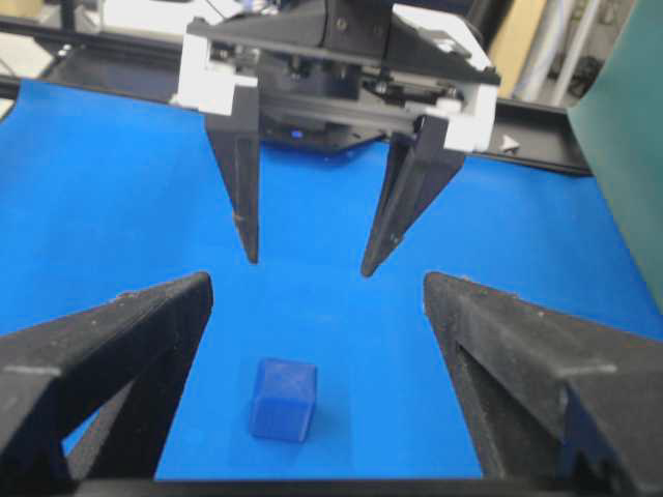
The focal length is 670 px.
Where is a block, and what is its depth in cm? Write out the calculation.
Location: (282, 398)
Opposite edges: (253, 396), (314, 404)
Apparent size = √((314 - 253)² + (404 - 396)²) = 62 px
True size ≈ 3.9 cm
Distance from the camera = focal length × true size / apparent size = 670 × 3.9 / 62 = 42.1 cm
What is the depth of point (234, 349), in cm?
52.1
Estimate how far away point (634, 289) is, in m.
0.666
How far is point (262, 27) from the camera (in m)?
0.270
